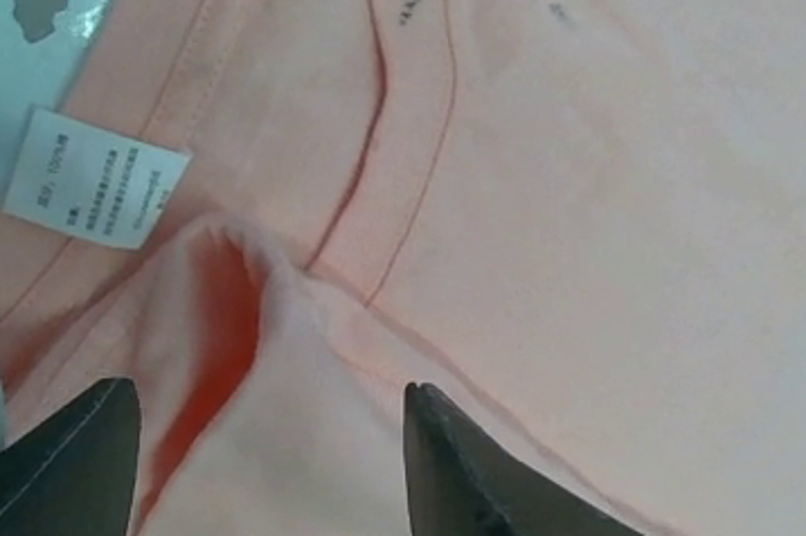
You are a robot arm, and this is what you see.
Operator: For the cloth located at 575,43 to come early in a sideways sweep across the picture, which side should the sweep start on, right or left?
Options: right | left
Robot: right
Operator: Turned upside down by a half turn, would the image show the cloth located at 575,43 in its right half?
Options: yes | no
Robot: no
